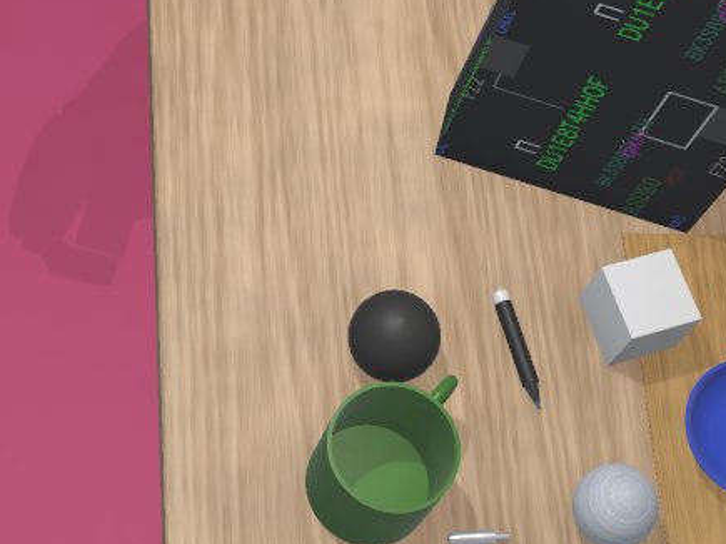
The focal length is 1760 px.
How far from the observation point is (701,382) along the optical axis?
1297 millimetres

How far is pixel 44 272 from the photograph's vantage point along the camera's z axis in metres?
2.107

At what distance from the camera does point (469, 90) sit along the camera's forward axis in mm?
1267

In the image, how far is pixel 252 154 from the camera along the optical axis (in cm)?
133.1

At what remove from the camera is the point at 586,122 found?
4.160 ft

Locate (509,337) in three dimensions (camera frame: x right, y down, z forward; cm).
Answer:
(10.9, 4.9, 130.0)

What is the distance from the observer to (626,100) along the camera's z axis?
4.037 ft

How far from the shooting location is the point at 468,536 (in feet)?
4.043

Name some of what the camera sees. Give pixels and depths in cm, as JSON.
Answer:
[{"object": "ball", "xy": [394, 336], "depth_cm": 122.4}, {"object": "box", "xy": [645, 50], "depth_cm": 117.2}]

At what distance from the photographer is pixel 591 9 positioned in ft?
3.756
